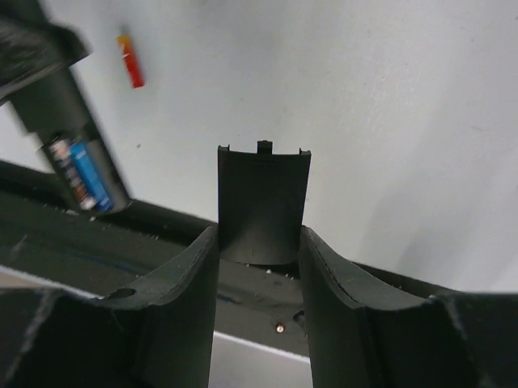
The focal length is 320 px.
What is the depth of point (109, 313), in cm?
4.3
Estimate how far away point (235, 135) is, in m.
0.30
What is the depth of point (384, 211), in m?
0.31
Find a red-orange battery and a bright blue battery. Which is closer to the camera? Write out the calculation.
Red-orange battery: at (123, 40), depth ~ 26.8 cm
Bright blue battery: at (83, 163), depth ~ 17.4 cm
Comparison: 17.4 < 26.8
Closer: bright blue battery
